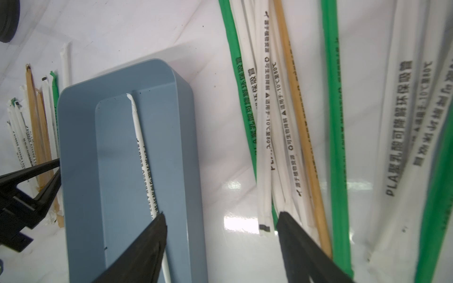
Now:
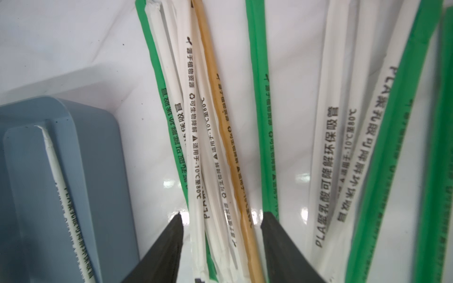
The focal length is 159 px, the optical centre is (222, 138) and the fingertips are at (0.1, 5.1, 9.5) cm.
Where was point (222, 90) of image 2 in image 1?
[292, 55]
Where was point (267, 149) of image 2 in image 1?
[336, 103]
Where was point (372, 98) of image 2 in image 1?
[450, 48]
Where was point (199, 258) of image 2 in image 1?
[265, 205]
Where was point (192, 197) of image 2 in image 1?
[261, 148]
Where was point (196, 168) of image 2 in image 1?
[267, 121]
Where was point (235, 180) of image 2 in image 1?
[303, 134]
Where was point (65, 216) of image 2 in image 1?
[143, 169]
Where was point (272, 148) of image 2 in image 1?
[341, 103]
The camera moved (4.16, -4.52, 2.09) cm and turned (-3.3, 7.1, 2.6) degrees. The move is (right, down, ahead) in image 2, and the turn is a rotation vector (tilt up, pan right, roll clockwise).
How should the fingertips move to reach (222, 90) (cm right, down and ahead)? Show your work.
Same point in image 1: (292, 55)
Lens distortion: small
Without the rotation = (292, 55) rotated by (3.3, -7.1, -2.6) degrees = (267, 44)
Parallax in y = 44 - 90 = -46 px
Pixels from centre = 44 - 138 = -94 px
Depth = (focal length × move down - pixels from centre × move ahead) / parallax = (159 × (-4.52) - (-94) × 2.09) / (-46) = (-718.68 - (-196.46)) / (-46) = -522.22 / (-46) = 11.4 cm
Right of the camera ≈ 0.0 cm
Down from the camera ≈ -3.2 cm
Offset = (right, down, depth) - fingertips = (0.0, -3.2, 11.4) - (0.1, 5.1, 9.5) = (-0.1, -8.3, 1.9) cm
Between the fingers? no
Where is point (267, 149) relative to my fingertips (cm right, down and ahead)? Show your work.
Same point in image 1: (336, 103)
Lens distortion: small
Without the rotation = (336, 103) rotated by (3.3, -7.1, -2.6) degrees = (308, 92)
Parallax in y = 92 - 149 = -57 px
Pixels from centre = 92 - 138 = -46 px
Depth = (focal length × move down - pixels from centre × move ahead) / parallax = (159 × (-4.52) - (-46) × 2.09) / (-57) = (-718.68 - (-96.14)) / (-57) = -622.54 / (-57) = 10.9 cm
Right of the camera = (x - centre x) × depth / focal length = (267 - 222) × 10.9 / 159 = 3.1 cm
Down from the camera = (y - centre y) × depth / focal length = (149 - 138) × 10.9 / 159 = 0.8 cm
Offset = (right, down, depth) - fingertips = (3.1, 0.8, 10.9) - (0.1, 5.1, 9.5) = (3.0, -4.3, 1.4) cm
Between the fingers? no
